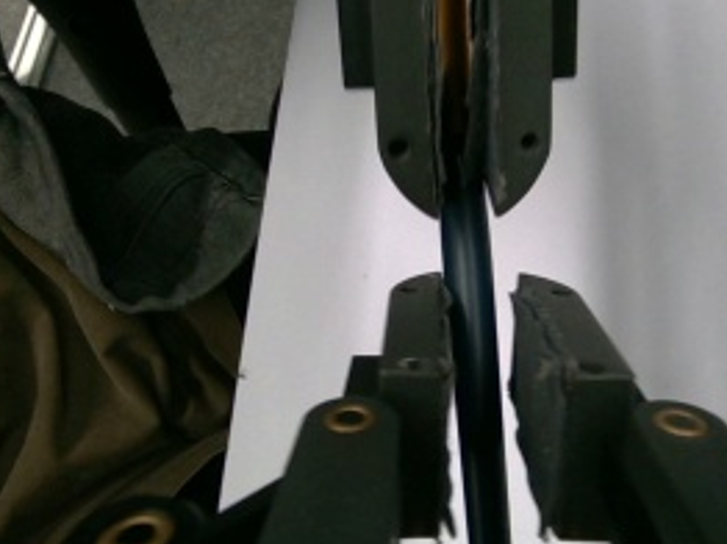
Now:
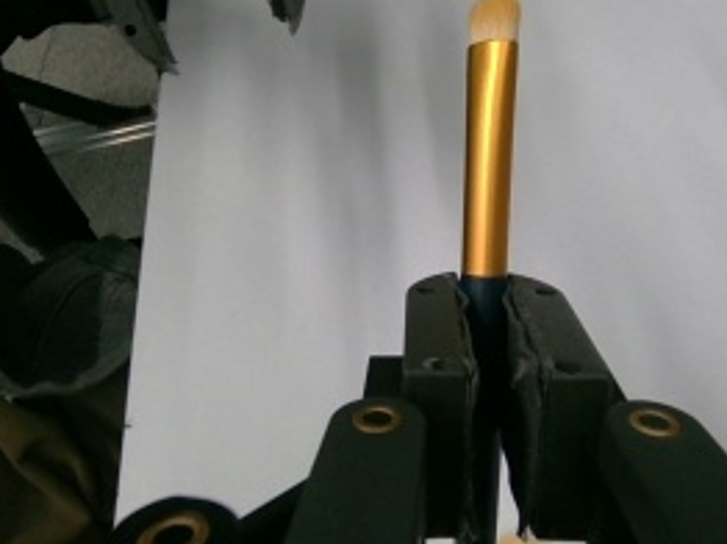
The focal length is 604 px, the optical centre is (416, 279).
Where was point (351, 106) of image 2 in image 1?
hidden
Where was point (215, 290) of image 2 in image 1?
[348, 242]
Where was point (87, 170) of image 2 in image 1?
[153, 15]
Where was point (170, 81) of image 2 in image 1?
out of view
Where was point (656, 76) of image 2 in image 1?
out of view
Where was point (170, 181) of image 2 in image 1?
[307, 99]
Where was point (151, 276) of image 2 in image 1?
[277, 209]
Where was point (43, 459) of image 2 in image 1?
[123, 361]
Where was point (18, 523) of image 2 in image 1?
[93, 420]
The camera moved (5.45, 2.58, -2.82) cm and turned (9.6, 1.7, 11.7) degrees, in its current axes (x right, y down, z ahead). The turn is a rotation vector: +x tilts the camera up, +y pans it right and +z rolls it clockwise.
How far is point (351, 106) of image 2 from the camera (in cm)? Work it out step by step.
Match in image 1: hidden, so can't triangulate
Depth by eye ≈ 29.1 cm
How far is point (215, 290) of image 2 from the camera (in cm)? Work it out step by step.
Match in image 1: (348, 242)
Lens distortion: small
Corrected for the turn = (348, 242) rotated by (-9.6, -1.7, -11.7) degrees = (334, 359)
Parallax in x = 334 − 215 = 119 px
Pixels from centre = 334 − 416 = -82 px
Depth = (focal length × move right − pixels from centre × move ahead) ÷ parallax = (604 × 5.45 − (-82) × (-2.82)) ÷ 119 = (3291.8 − 231.24) ÷ 119 = 3060.56 ÷ 119 = 25.7 cm
